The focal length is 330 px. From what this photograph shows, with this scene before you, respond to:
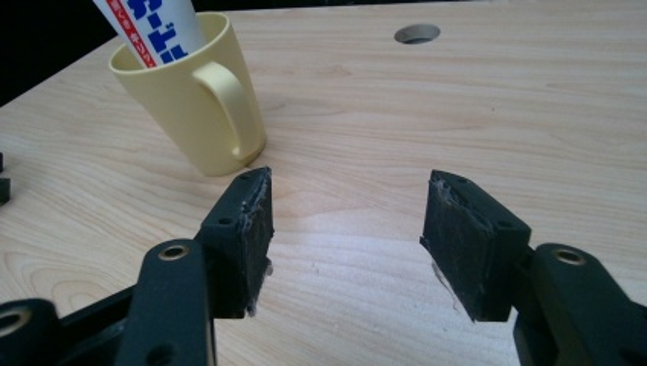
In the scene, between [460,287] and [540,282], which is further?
[460,287]

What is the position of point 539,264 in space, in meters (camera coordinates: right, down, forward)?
(0.044, 0.017, 0.066)

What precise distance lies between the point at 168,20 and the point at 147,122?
0.601ft

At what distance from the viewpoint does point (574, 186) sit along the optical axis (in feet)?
0.652

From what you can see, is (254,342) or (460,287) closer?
(460,287)

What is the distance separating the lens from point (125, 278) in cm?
22.3

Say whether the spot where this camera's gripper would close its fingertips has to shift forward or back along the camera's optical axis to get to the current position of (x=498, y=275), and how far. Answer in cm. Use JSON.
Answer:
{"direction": "back", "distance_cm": 3.8}

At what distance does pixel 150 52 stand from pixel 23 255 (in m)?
0.194

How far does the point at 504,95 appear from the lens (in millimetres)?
268

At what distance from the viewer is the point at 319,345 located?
16.8 centimetres

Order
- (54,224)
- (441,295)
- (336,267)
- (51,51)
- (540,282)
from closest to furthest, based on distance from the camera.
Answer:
(540,282), (441,295), (336,267), (54,224), (51,51)

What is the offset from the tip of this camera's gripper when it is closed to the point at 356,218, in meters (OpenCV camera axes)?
(0.013, 0.017, 0.104)

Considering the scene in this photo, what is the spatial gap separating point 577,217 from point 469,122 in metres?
0.101

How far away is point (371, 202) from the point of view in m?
0.223

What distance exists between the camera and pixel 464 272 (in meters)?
0.082

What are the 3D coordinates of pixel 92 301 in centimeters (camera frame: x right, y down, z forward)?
(-15.2, 7.8, 21.6)

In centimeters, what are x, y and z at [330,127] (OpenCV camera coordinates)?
(0.7, -4.8, 28.7)

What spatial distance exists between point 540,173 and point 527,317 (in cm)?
17.4

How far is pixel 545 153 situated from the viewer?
0.220m

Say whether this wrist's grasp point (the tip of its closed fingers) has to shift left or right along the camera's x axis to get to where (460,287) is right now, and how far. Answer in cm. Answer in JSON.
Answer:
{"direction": "right", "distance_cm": 2.6}

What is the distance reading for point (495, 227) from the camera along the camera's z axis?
0.235ft

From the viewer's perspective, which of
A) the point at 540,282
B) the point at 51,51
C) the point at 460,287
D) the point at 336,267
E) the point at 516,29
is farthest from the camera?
the point at 51,51

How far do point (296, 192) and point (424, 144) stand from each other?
103 mm

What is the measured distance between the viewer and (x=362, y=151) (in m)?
0.258

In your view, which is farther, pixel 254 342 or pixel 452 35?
pixel 452 35

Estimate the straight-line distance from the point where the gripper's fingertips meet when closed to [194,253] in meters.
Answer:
0.058

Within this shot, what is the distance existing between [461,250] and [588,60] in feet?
0.970
